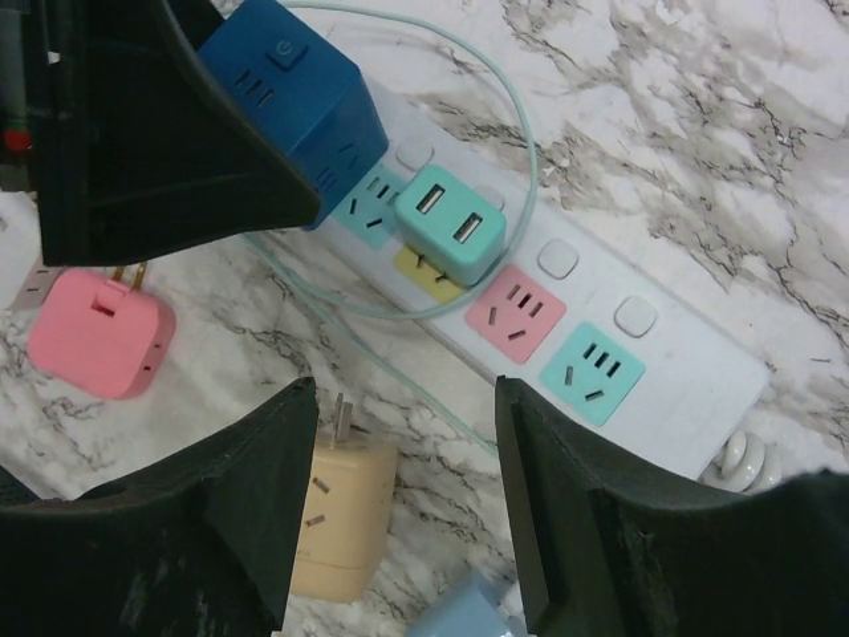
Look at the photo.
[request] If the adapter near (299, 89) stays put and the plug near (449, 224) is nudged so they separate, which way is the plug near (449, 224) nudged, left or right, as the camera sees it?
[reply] right
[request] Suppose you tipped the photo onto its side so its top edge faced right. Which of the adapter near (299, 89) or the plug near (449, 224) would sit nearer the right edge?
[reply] the adapter
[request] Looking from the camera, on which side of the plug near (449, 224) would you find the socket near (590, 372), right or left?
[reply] right
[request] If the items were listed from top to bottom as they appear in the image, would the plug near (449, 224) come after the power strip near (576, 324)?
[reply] no
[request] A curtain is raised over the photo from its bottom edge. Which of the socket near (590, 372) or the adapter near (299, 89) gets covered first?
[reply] the socket
